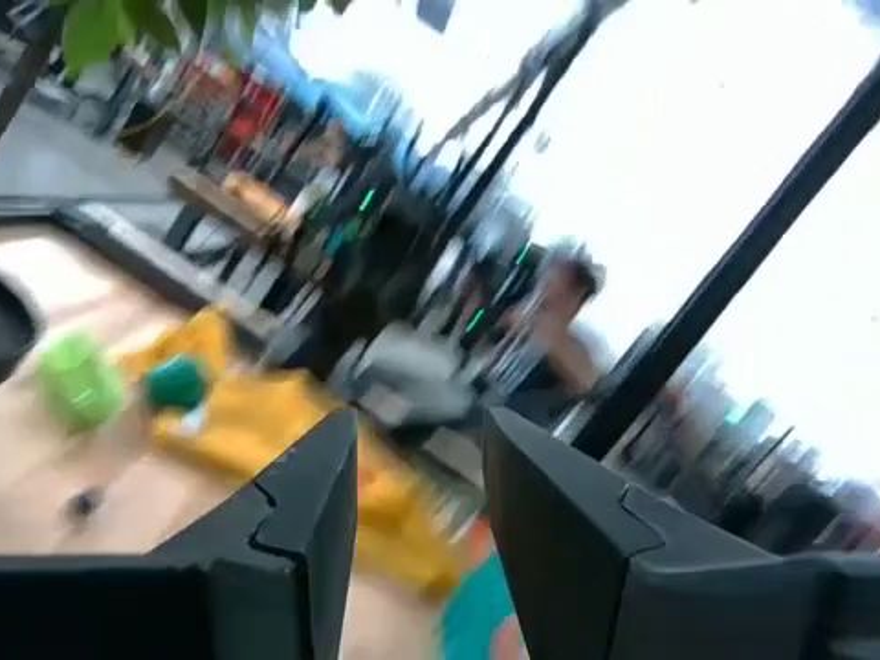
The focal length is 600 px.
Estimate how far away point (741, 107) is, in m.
2.48
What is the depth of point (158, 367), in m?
0.51
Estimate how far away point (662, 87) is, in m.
2.65
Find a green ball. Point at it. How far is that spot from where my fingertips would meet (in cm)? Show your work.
Where the fingertips would meet: pixel (431, 439), depth ≈ 11.0 cm
Green ball: pixel (175, 378), depth ≈ 50.4 cm
Ahead = object depth - fingertip depth = 50.4 - 11.0 = 39.4 cm
Right of the fingertips ≈ -18.1 cm
Down from the fingertips ≈ 1.8 cm
Straight-line distance = sqrt(ahead^2 + right^2 + down^2) = sqrt(39.4^2 + (-18.1)^2 + 1.8^2) = 43.4 cm
